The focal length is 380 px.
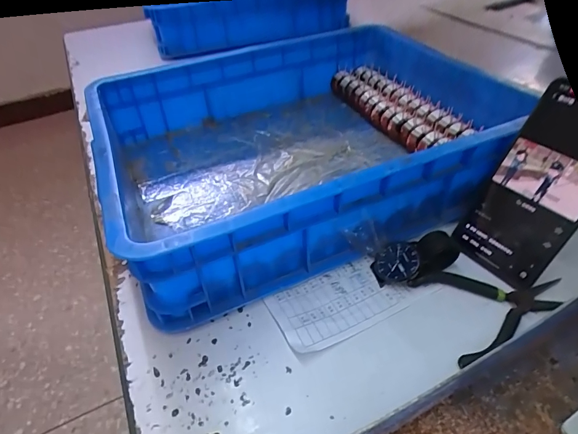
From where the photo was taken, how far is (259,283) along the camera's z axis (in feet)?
1.068

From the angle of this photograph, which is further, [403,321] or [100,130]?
[100,130]

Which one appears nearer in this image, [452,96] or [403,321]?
[403,321]

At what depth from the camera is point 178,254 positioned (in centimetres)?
25.7

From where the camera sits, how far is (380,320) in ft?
1.016

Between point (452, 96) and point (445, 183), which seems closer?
point (445, 183)

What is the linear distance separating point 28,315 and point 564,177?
1474 mm

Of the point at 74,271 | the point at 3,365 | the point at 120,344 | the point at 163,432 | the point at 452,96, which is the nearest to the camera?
the point at 163,432

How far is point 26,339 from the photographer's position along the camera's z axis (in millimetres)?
1163

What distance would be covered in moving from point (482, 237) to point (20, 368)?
4.228 feet

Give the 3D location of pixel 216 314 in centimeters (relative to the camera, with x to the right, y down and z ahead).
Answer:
(-6.0, 8.1, 31.3)

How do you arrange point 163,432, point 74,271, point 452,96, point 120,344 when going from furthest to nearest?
point 74,271 → point 452,96 → point 120,344 → point 163,432

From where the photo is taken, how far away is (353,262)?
1.148 feet

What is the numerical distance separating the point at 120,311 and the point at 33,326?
3.731 feet

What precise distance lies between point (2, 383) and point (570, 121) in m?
1.388

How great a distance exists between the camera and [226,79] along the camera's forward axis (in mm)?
504

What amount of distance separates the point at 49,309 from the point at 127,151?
103.5 cm

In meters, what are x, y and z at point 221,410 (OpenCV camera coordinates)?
(-0.047, 0.135, 0.264)

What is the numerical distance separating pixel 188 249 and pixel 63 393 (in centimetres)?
106.4

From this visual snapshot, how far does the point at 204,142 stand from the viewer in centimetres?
51.0

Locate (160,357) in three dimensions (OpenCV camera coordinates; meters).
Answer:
(-0.100, 0.109, 0.295)

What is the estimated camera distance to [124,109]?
0.480m

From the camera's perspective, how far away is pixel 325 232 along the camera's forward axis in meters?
0.318
